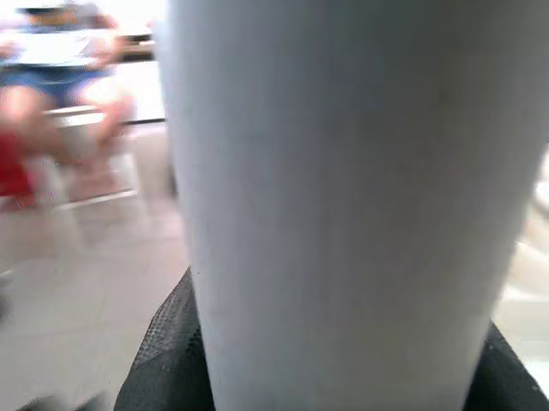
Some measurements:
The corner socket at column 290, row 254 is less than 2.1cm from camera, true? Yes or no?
This image doesn't seem to have a corner socket in it.
What's the distance from my viewpoint to the point at column 380, row 191? Round it.
The camera depth at the point at column 380, row 191 is 5cm.
depth from camera for the point at column 214, row 374
Round it.
From the viewpoint of this photo, the point at column 214, row 374 is 6cm away.
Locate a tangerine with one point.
I can't spot any tangerine.
Find a leg. Give the pixel, then the depth in centimetres.
column 343, row 197, 5cm
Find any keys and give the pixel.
I don't see the keys anywhere in the frame.
